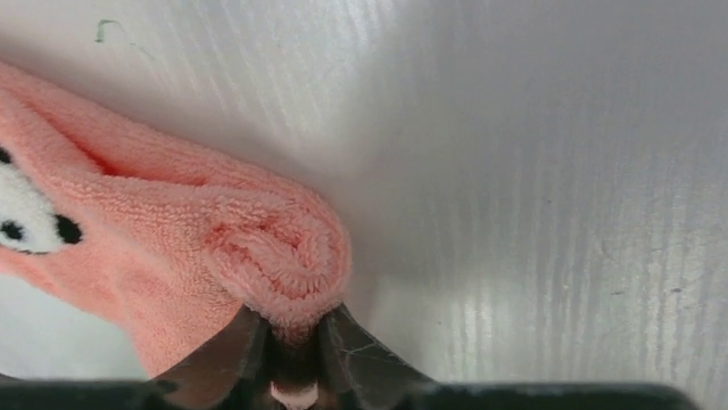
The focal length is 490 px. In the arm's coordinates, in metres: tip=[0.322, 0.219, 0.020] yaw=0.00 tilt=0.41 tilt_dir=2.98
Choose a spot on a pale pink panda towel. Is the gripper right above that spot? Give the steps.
Pale pink panda towel: pixel (44, 193)
Going straight down, the gripper lands at: (311, 259)
Gap right in the picture ≈ -0.079 m
Gap up in the picture ≈ 0.021 m
Picture right, in the arm's axes = (cos(yaw), sin(yaw)) = (cos(0.00), sin(0.00)) = (1.000, 0.000)
Picture up, in the arm's axes = (-sin(yaw), cos(yaw)) = (0.000, 1.000)
Move = gap right * picture right + gap up * picture up = -0.079 * (1.000, 0.000) + 0.021 * (0.000, 1.000) = (-0.079, 0.021) m
New position = tip + move = (0.322, 0.219) + (-0.079, 0.021) = (0.243, 0.240) m
Length of the move = sqrt((-0.079)^2 + 0.021^2) = 0.082 m
Lined up (within 0.02 m)? 0.082 >= 0.02, so no
